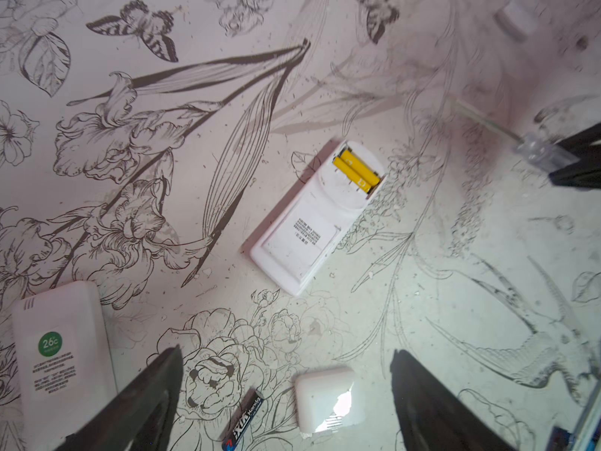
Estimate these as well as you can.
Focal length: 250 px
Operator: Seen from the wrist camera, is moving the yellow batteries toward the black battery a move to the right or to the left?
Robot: left
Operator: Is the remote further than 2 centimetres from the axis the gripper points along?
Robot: yes
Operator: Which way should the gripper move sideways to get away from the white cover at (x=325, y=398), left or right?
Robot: left
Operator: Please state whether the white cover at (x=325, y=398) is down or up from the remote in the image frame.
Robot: down
